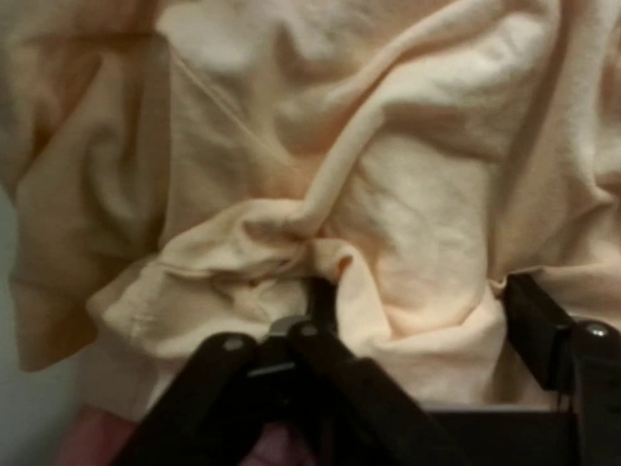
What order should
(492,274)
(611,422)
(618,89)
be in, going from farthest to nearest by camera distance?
(492,274)
(618,89)
(611,422)

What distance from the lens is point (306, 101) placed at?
125 mm

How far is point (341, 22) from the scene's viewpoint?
0.388ft

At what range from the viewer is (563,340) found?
12.3cm

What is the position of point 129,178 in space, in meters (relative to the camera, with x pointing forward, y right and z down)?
(0.142, -0.052, -0.016)

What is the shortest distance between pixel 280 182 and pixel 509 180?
6.4 centimetres

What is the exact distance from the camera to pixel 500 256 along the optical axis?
0.137 metres

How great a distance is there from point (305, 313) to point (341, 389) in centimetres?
4.9

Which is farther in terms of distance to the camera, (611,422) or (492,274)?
(492,274)

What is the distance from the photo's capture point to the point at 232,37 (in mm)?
120

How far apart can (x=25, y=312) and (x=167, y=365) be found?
0.054 meters

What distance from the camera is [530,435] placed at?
86 millimetres

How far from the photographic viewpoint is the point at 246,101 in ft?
0.406

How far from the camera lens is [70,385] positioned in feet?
0.637

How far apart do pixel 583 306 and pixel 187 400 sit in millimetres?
111

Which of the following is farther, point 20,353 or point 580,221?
point 20,353

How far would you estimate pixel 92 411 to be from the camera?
17.9 cm

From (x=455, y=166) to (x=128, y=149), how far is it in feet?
0.302

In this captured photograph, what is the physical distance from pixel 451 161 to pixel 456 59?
0.026 metres

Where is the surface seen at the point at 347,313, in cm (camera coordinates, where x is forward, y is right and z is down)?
(13.0, 1.0, 2.2)

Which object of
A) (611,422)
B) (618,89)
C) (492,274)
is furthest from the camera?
(492,274)

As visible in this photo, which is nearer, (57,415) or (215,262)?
(215,262)

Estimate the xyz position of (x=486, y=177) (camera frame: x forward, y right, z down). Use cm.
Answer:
(12.9, 4.9, -1.5)
